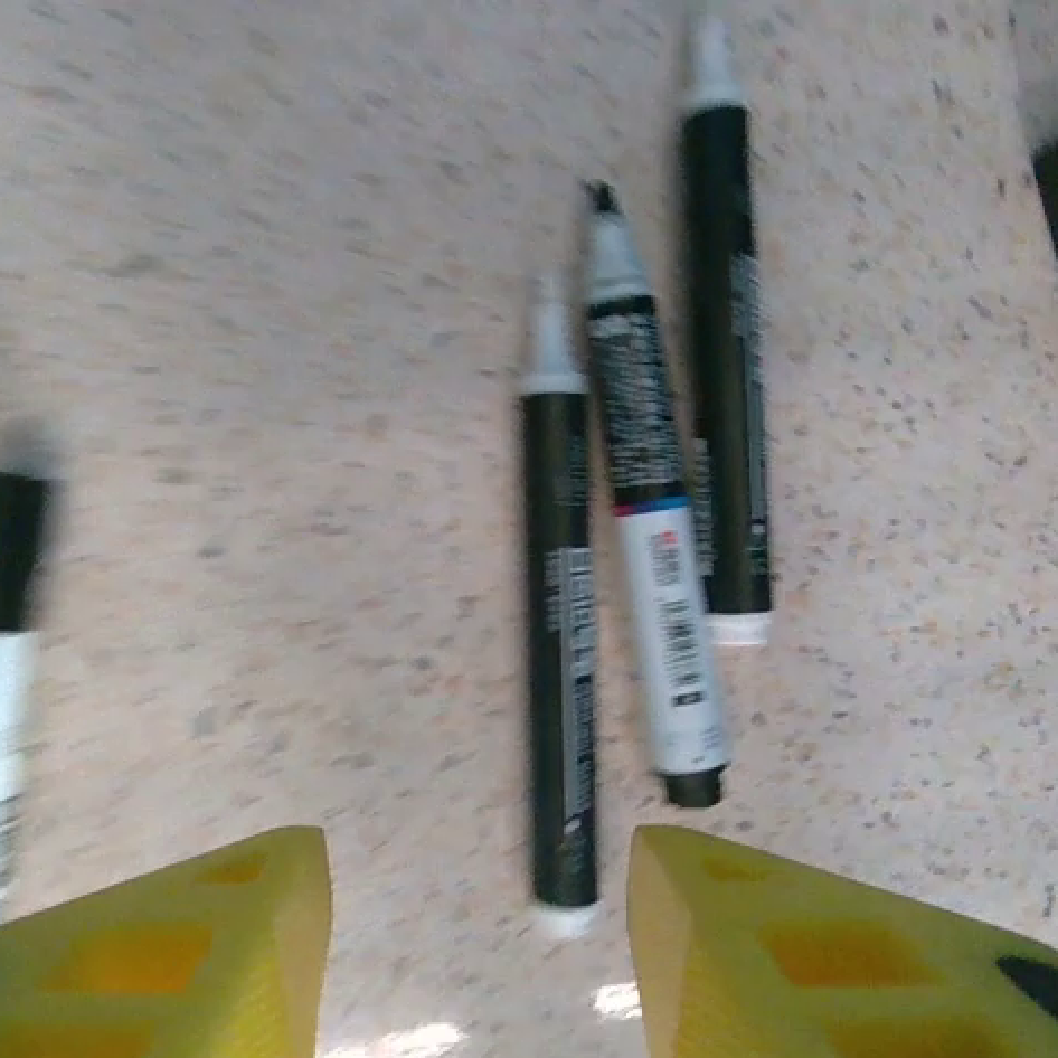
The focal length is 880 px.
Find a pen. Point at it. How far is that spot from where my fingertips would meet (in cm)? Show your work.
Where the fingertips would meet: pixel (479, 871), depth ≈ 9.3 cm
Pen: pixel (649, 502), depth ≈ 18.1 cm
Ahead = object depth − fingertip depth = 18.1 − 9.3 = 8.8 cm
Right of the fingertips ≈ 3.6 cm
Down from the fingertips ≈ -4.4 cm
Distance = √(ahead² + right² + down²) = √(8.8² + 3.6² + (-4.4)²) = 10.5 cm
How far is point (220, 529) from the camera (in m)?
0.184
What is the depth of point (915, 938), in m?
0.066
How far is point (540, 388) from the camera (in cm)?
18.1
